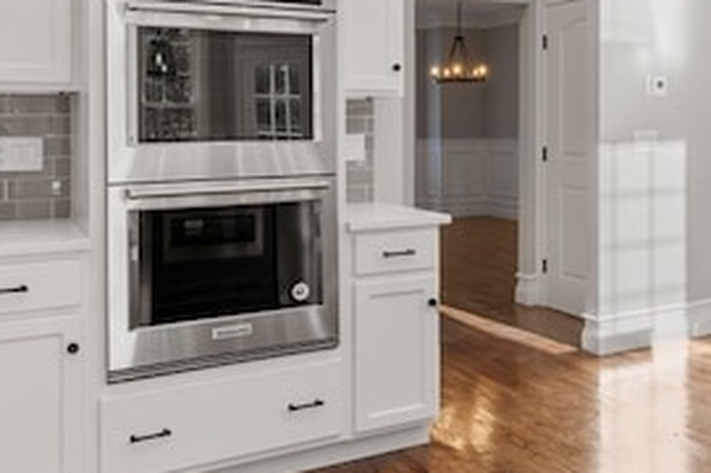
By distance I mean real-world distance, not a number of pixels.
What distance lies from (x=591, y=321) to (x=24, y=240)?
3.03m

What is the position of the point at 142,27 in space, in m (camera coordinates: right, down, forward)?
(-0.68, -0.68, 2.80)

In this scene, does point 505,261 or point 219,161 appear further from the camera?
point 505,261

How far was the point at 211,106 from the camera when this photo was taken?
292 cm

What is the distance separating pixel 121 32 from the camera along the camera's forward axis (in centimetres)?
277

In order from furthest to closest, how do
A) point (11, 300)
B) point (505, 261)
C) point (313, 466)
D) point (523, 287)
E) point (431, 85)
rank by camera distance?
point (431, 85) > point (505, 261) > point (523, 287) > point (313, 466) > point (11, 300)

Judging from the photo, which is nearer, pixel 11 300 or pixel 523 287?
pixel 11 300

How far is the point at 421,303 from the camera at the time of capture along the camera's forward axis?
330cm

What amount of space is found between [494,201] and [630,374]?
23.5ft

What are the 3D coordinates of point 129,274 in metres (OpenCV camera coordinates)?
(-0.70, 0.11, 2.83)

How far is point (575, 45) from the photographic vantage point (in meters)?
5.17

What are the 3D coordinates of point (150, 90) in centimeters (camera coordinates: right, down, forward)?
(-65, -48, 283)

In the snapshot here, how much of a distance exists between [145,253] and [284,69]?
0.78 meters

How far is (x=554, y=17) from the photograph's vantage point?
535 centimetres

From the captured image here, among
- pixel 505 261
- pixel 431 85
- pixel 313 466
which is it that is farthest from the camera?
pixel 431 85

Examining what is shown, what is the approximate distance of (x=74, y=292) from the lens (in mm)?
2768

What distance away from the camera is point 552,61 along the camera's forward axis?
5.39 metres

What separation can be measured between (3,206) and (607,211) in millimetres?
3007

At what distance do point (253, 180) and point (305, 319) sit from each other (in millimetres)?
531

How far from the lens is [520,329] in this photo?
5.17 meters

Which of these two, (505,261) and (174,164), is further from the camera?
(505,261)

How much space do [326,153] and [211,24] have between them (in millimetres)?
595

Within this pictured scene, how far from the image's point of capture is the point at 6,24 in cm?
284
